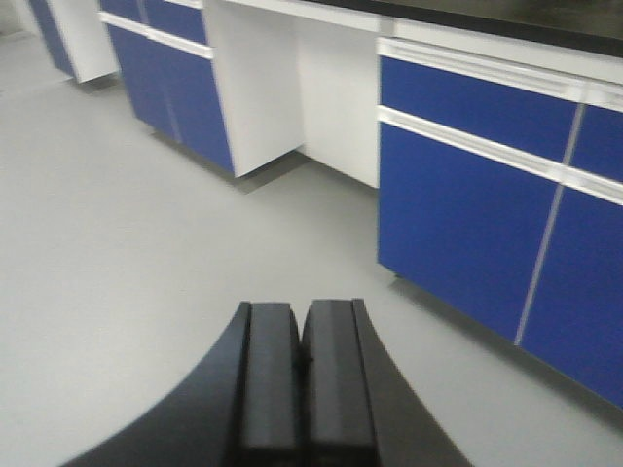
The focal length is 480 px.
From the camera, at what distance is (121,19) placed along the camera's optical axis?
1782 mm

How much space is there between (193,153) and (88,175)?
42.1cm

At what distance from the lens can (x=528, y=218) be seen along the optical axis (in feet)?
2.828

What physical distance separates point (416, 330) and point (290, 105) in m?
0.918

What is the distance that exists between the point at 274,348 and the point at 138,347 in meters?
1.203

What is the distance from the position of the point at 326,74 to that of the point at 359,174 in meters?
0.366

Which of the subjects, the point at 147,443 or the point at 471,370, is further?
the point at 471,370

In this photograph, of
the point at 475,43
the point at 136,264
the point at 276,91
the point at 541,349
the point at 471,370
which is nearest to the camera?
the point at 475,43

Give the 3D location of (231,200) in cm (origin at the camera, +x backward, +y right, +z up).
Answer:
(-170.5, -24.7, 3.7)

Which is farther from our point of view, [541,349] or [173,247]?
[173,247]

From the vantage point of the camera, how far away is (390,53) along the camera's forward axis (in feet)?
3.010

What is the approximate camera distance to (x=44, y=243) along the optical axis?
1577 millimetres

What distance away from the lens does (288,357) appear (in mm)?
96

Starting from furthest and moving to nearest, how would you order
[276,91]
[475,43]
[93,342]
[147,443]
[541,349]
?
[276,91] > [93,342] > [541,349] > [475,43] > [147,443]

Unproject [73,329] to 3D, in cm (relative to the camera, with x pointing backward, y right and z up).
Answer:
(-125.8, -59.2, -30.8)

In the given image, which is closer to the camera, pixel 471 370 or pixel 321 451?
pixel 321 451

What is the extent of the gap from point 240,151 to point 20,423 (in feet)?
3.213

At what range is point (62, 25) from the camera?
2394mm

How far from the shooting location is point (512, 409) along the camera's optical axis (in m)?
0.993

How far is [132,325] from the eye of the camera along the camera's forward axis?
125.6 cm

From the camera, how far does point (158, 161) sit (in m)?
1.978

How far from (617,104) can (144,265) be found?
123.8cm

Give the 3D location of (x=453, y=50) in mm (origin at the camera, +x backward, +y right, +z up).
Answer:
(-818, 259, 274)
